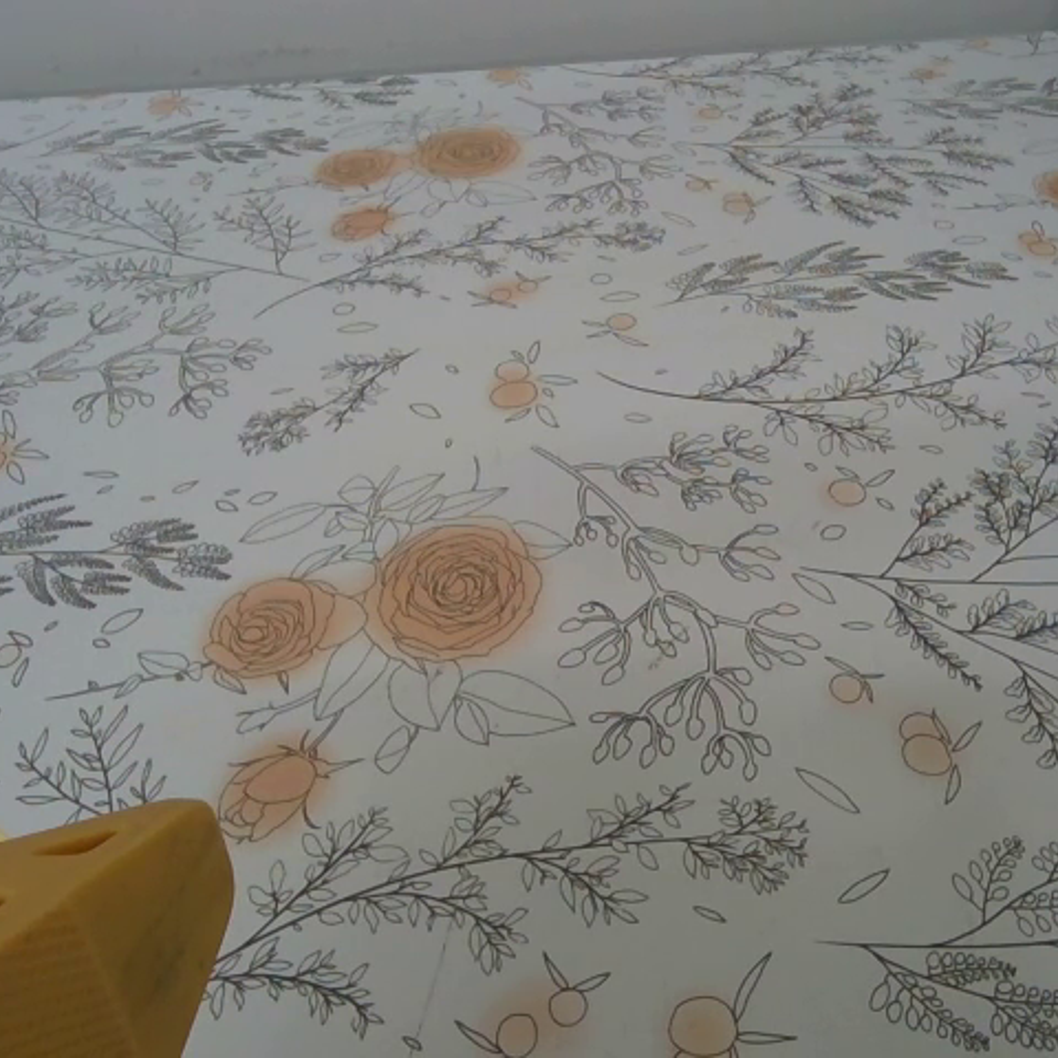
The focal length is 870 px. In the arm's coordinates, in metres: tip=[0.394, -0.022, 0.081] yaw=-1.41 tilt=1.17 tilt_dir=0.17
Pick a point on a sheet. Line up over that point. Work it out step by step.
Sheet: pixel (664, 523)
Going straight down, the gripper lands at: (674, 996)
Gap right in the image ≈ -0.002 m
Gap up in the image ≈ 0.103 m
Image right, in the arm's axes = (cos(yaw), sin(yaw)) = (cos(-1.41), sin(-1.41)) = (0.160, -0.987)
Image up, in the arm's axes = (-sin(yaw), cos(yaw)) = (0.987, 0.160)
Move = gap right · image right + gap up · image up = -0.002 · (0.160, -0.987) + 0.103 · (0.987, 0.160) = (0.101, 0.018) m
Goal = tip + move = (0.394, -0.022) + (0.101, 0.018) = (0.495, -0.004) m
Distance to move = √(0.101² + 0.018²) = 0.103 m
Lined up already (within 0.02 m)? 0.103 ≥ 0.02, so no
